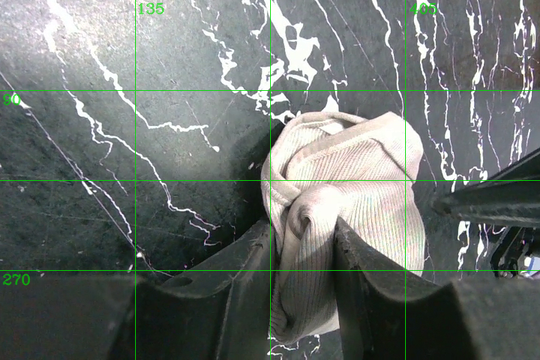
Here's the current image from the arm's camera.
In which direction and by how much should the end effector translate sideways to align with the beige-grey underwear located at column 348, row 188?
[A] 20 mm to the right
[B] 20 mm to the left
A
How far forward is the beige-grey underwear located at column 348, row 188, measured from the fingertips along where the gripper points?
8 mm
